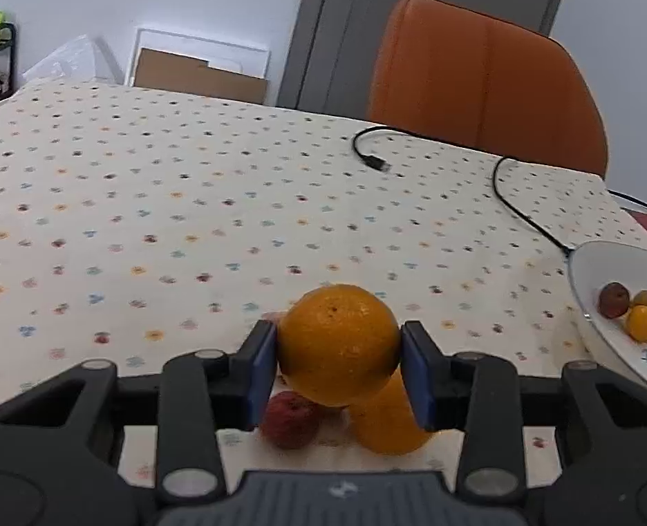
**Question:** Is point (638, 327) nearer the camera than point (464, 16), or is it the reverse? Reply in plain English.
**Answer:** Closer: point (638, 327)

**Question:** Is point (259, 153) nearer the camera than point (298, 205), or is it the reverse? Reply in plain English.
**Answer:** Closer: point (298, 205)

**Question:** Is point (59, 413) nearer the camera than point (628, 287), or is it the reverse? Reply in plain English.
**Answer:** Closer: point (59, 413)

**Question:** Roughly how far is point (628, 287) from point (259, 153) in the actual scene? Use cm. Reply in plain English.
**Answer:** Best guess: 33 centimeters.

